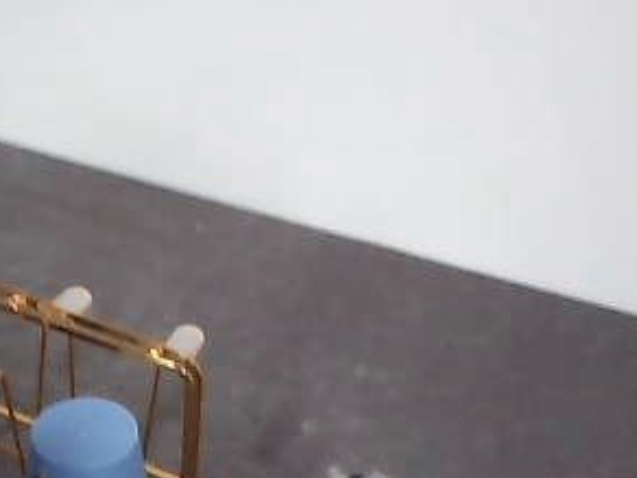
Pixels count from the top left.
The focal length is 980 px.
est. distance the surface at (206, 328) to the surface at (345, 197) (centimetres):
21
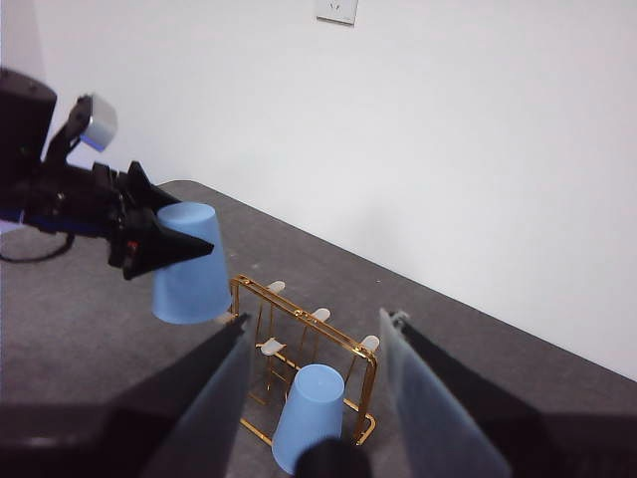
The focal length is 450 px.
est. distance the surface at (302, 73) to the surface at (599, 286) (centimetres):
67
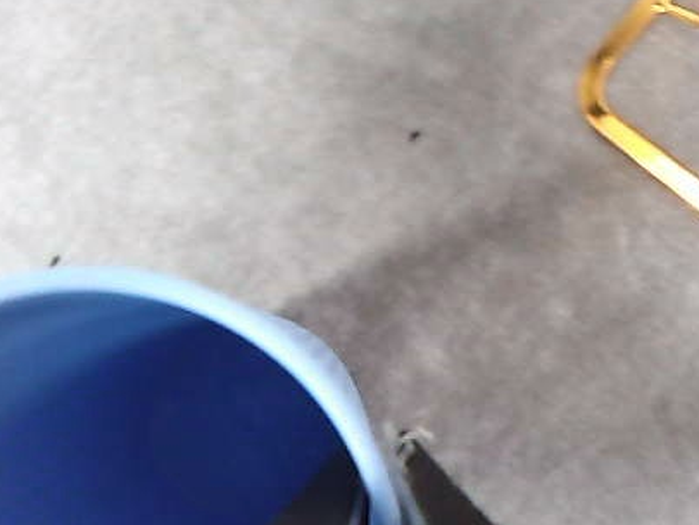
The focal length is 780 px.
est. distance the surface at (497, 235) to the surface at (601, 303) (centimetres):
3
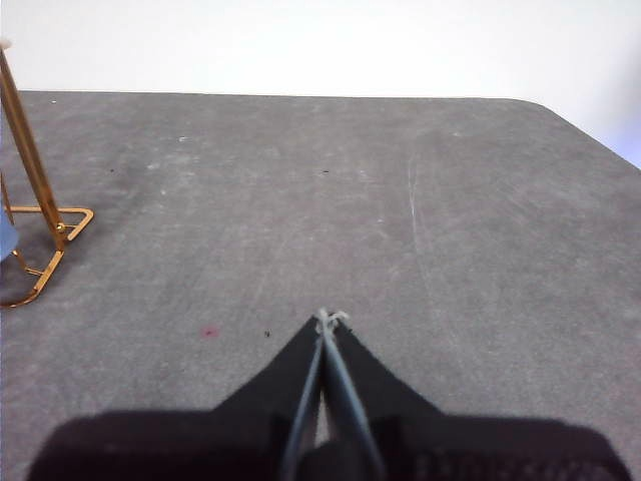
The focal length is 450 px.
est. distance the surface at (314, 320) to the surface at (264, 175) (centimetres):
37
